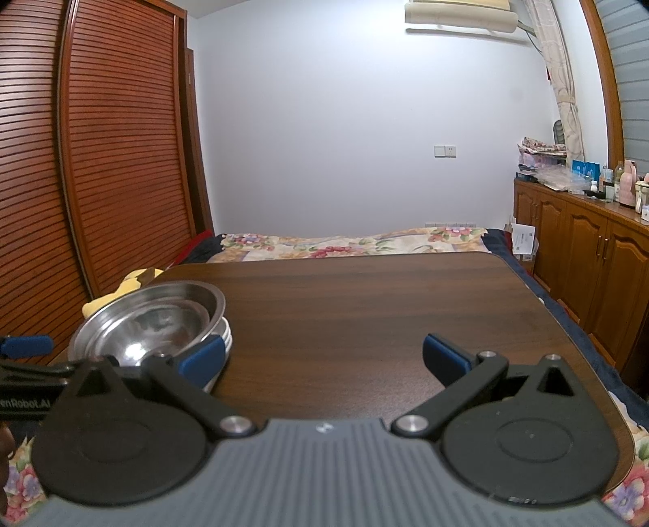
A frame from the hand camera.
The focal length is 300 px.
depth of the spot at pixel column 237, row 122
[A] 223.8 cm
[B] 317.5 cm
=> A
which of the spot at pixel column 385, row 211 and the bowls at column 153, row 320 does the camera see from farther away
[A] the spot at pixel column 385, row 211
[B] the bowls at column 153, row 320
=> A
If I drew a straight line from the bowls at column 153, row 320 to the spot at pixel column 237, row 122, how long would it be?
[A] 108.9 cm
[B] 50.1 cm
[C] 23.0 cm
[D] 236.7 cm
=> D
What depth would a depth sensor at the camera report for the spot at pixel column 439, row 289?
[A] 28.9 cm
[B] 41.2 cm
=> B
Need depth of the spot at pixel column 257, row 501 from the camera.
[A] 2.1 cm
[B] 3.6 cm
=> B
What's the camera depth reading for the spot at pixel column 420, row 485?
[A] 3.9 cm
[B] 2.7 cm
=> A
